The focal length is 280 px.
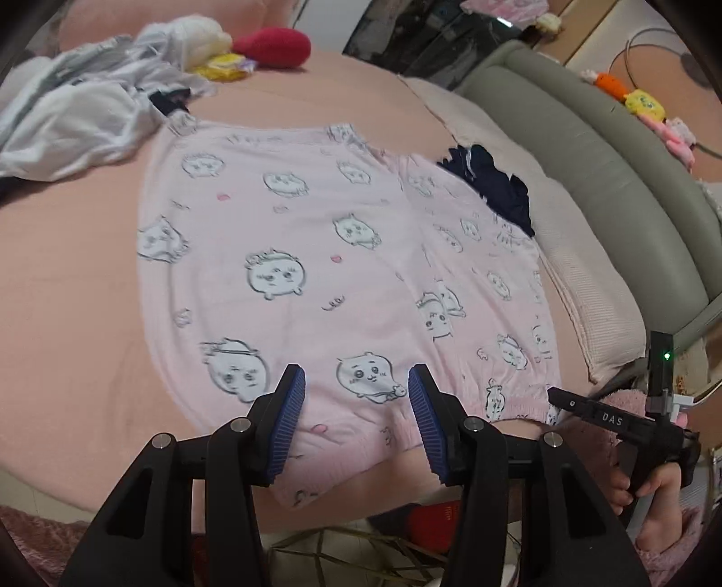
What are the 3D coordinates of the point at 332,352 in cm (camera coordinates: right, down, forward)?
(-1.4, 3.2, 16.5)

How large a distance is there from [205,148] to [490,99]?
127.6 centimetres

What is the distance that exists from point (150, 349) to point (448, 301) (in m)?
0.23

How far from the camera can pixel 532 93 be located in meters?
0.74

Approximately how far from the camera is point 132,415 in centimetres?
10.0

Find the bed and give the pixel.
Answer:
(68,316)

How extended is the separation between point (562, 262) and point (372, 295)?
0.45 metres

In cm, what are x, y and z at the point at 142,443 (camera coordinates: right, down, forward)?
(-10.9, 7.3, 9.5)

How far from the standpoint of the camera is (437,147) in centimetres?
50.6

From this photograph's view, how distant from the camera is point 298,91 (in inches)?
15.29

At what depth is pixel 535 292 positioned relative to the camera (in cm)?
35.3

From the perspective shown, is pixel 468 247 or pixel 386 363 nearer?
pixel 386 363

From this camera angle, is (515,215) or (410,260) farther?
(515,215)

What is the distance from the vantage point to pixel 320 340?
16.7 centimetres

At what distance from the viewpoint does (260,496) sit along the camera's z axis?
0.359 feet

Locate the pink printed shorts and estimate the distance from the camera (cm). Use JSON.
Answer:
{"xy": [317, 253], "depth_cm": 20.2}

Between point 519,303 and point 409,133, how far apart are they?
38.9 cm

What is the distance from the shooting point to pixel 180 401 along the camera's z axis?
0.386 feet
